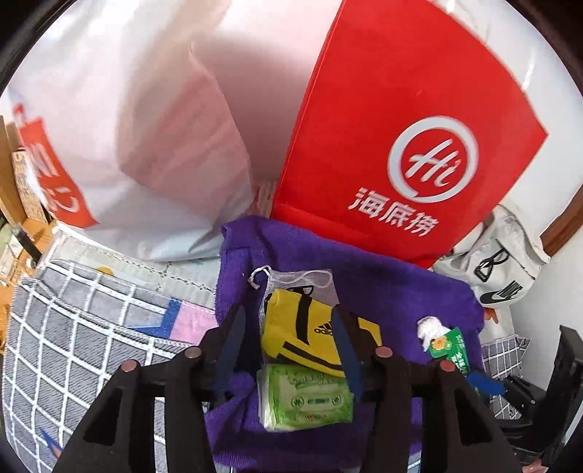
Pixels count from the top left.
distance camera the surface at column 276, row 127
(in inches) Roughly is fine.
10 inches, roughly.
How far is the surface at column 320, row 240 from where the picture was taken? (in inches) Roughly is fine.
The depth is 9 inches.
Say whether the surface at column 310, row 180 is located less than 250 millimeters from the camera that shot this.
yep
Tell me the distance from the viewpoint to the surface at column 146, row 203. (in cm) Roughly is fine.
That's 11 centimeters.
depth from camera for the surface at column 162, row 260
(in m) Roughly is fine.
The depth is 0.18 meters.
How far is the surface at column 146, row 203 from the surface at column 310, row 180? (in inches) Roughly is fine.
roughly 5 inches
